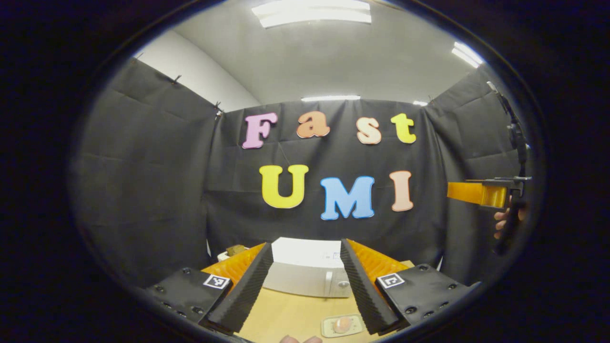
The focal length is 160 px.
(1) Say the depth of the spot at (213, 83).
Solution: That's 1563 millimeters.
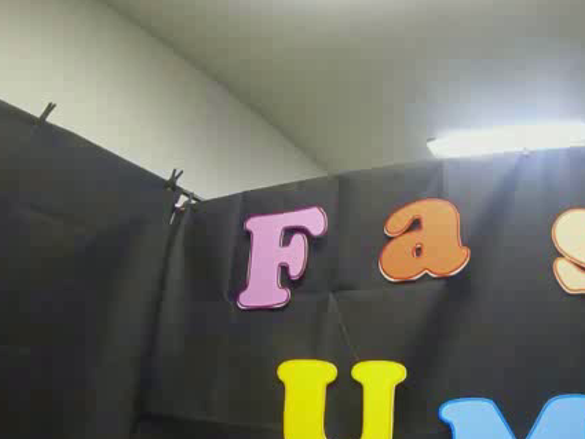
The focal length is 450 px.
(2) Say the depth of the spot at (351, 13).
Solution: That's 2402 millimeters.
